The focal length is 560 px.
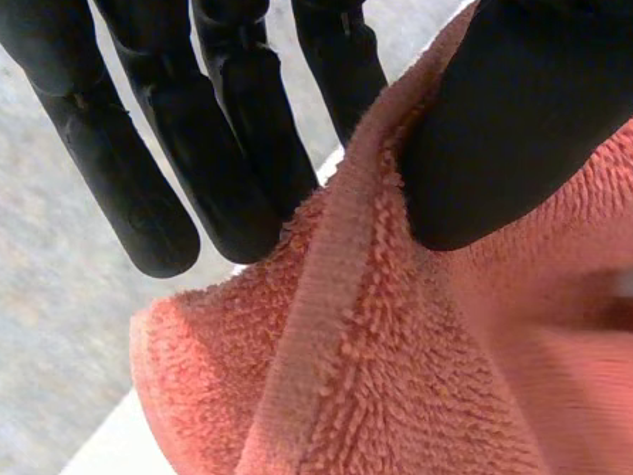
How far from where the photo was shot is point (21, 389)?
0.587m

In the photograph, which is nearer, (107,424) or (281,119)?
(281,119)

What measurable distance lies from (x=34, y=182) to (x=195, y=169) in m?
0.525

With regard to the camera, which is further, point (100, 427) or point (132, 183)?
point (100, 427)

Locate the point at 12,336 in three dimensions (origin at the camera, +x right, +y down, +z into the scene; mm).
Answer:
(-323, 106, 579)

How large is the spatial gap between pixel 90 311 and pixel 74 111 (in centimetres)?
54.3

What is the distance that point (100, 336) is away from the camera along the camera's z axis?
2.028ft

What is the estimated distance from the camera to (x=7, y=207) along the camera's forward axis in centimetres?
57.0

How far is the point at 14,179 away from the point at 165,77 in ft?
1.713

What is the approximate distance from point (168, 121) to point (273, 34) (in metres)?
0.592

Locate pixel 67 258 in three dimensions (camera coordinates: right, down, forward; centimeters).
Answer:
(-27.0, 2.3, 59.8)

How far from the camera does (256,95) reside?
139 millimetres

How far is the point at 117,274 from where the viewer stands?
62.1cm

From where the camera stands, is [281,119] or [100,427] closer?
[281,119]

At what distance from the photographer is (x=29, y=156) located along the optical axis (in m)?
0.575

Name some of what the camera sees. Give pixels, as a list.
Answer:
- towel (325,392)

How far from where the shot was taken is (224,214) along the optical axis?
0.417 ft

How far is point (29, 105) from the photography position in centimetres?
57.2
